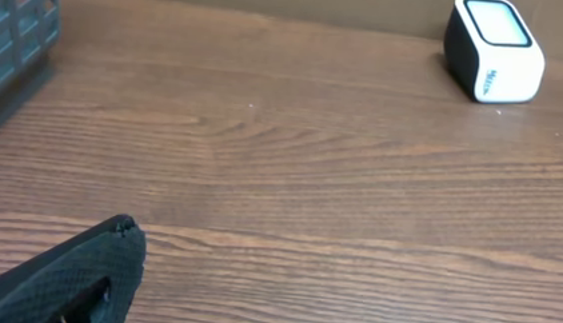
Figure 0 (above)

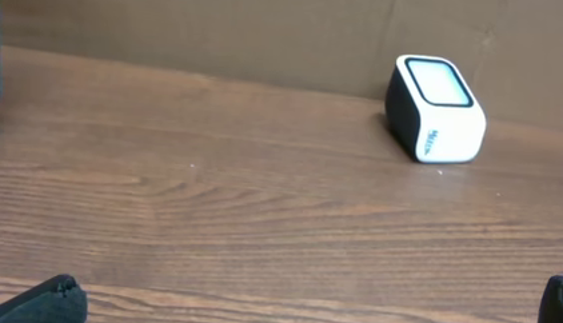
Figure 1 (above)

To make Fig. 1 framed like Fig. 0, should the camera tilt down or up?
down
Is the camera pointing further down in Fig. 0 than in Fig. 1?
yes
